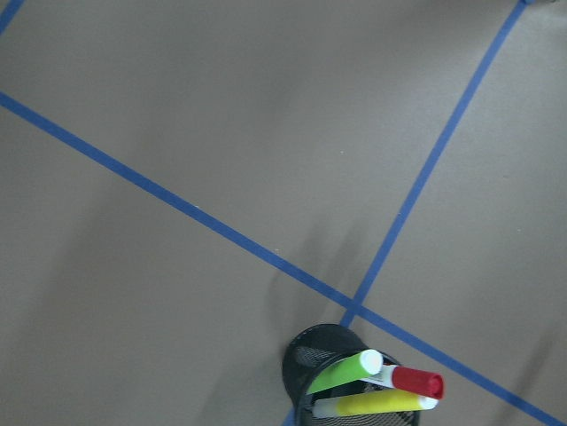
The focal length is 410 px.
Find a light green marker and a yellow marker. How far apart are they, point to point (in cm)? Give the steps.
Light green marker: pixel (365, 364), depth ≈ 26.2 cm
Yellow marker: pixel (381, 401), depth ≈ 26.9 cm
Difference across the image ≈ 3.0 cm
Depth difference = 26.9 - 26.2 = 0.7 cm
Straight-line distance = sqrt(difference across the image^2 + depth difference^2) = sqrt(3.0^2 + 0.7^2) = 3.1 cm
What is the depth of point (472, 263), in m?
0.398
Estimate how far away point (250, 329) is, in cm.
36.9
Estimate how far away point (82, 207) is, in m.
0.356
